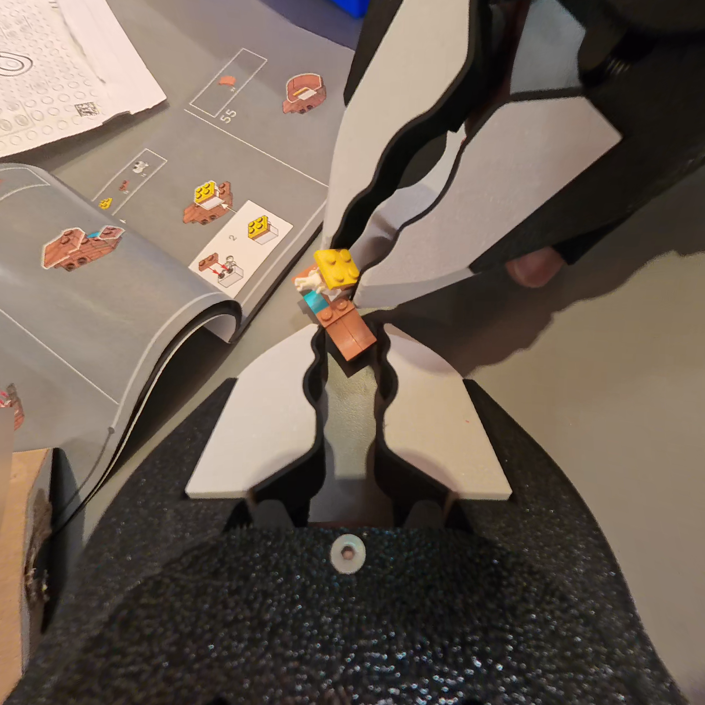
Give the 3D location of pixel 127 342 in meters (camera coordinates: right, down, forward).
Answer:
(-0.090, -0.004, 0.118)

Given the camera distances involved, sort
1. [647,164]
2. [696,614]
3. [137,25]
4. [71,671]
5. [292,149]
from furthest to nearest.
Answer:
[137,25] > [292,149] > [696,614] > [647,164] > [71,671]

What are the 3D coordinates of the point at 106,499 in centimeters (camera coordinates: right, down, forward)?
(-11.5, 6.8, 13.8)

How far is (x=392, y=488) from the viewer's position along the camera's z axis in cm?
7.2

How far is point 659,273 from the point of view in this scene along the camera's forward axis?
14.7cm

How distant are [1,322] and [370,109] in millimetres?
177

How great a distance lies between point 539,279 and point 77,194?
0.210m

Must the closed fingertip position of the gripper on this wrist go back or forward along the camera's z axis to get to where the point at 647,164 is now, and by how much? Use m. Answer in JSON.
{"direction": "back", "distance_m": 0.080}

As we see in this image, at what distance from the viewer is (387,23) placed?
3.28 inches

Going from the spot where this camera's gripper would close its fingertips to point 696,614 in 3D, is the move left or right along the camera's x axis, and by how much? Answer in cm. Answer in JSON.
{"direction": "right", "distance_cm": 13.4}

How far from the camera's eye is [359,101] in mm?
95

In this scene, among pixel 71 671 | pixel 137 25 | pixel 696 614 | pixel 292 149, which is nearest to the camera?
pixel 71 671

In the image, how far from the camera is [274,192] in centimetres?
16.8

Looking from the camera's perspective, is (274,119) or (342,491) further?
(274,119)

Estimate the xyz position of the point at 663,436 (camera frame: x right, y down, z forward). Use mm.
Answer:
(137, 37, 131)

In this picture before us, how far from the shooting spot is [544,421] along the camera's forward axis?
0.443 ft

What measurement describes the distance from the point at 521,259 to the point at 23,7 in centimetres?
38.3

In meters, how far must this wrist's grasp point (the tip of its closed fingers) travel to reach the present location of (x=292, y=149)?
0.119

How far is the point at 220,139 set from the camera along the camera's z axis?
18.0 cm

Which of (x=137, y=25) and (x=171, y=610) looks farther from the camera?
(x=137, y=25)

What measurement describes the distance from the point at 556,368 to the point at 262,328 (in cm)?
14.5

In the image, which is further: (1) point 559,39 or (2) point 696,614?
(2) point 696,614

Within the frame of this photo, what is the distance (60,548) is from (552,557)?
0.193 m

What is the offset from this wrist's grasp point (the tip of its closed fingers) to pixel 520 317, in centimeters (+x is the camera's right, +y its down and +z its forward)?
(8.4, -0.6, 0.4)

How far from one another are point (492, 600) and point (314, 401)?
0.072 meters

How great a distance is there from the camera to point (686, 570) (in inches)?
4.67

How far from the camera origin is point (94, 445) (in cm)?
13.5
